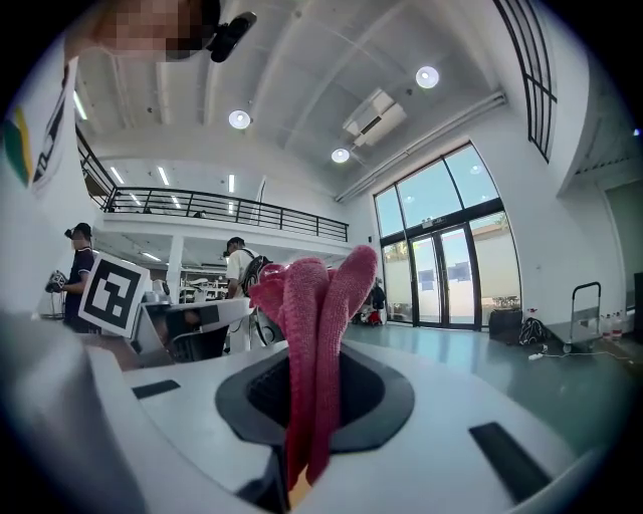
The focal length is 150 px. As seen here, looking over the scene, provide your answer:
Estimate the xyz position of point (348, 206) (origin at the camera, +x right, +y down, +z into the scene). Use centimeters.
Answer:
(117.6, -227.1, 582.7)

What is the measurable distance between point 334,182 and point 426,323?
5.780 meters

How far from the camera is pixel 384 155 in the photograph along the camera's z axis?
4001 millimetres

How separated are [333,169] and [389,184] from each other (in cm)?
215.6

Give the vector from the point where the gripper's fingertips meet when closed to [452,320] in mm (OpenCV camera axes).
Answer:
(3233, 1344, 2731)

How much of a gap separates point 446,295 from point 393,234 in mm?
2310

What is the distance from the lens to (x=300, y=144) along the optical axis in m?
4.137

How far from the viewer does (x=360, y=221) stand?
525.7cm

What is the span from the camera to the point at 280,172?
458.3 cm

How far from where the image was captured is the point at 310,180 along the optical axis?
5.146 m

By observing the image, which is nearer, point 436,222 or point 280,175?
point 436,222

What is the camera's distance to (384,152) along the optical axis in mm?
3992

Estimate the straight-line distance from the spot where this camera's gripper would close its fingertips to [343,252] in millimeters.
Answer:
5080

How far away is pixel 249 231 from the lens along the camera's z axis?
11.393 feet

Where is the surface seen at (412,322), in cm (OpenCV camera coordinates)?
(261.3, 167.2, 370.0)

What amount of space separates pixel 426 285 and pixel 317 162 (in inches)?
208.24

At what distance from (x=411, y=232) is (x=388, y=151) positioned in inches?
104.55

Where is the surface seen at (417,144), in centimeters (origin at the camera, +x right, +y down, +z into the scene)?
(267.3, -322.6, 307.1)

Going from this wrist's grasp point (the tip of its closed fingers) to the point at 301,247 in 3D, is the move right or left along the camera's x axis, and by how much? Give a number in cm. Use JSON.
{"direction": "left", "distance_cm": 46.9}

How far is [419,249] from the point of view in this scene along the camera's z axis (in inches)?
147.33

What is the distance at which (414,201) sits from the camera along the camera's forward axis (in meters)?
3.828

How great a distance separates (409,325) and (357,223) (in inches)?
148.97

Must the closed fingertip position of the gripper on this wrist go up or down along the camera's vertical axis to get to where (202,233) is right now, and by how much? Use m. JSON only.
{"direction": "up", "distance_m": 0.719}

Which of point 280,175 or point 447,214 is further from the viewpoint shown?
point 280,175
